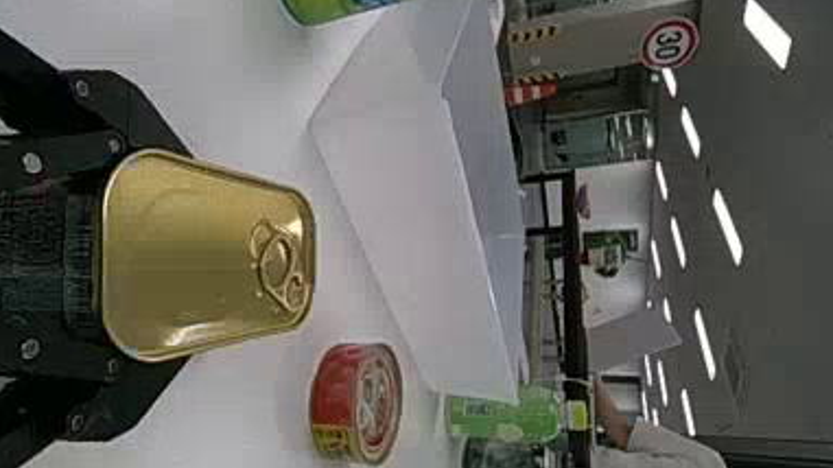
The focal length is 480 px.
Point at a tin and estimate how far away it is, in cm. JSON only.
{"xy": [357, 403], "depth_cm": 27.7}
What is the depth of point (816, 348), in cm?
382.7
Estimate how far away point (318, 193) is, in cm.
30.6
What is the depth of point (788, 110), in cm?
403.9
